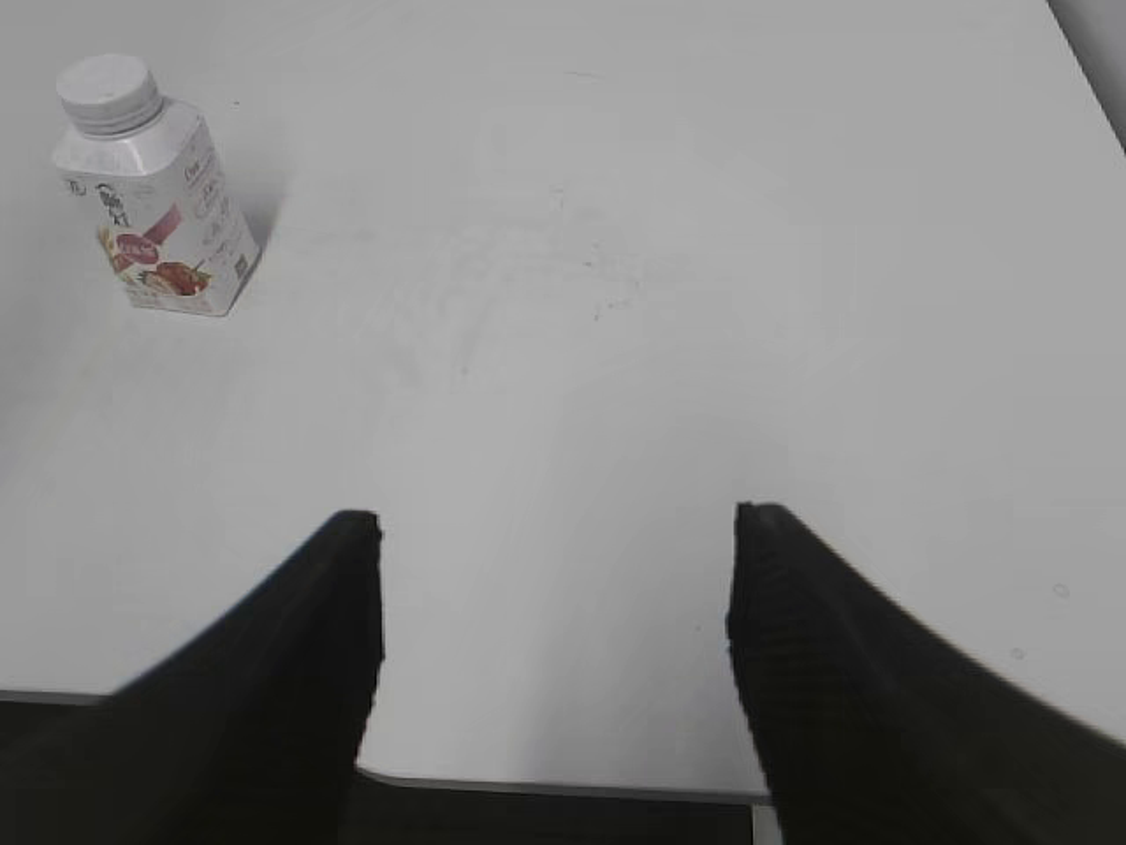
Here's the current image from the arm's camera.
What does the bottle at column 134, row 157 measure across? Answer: 66 millimeters.
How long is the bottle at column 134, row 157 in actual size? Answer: 128 millimeters.
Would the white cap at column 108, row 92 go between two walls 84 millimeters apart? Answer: Yes.
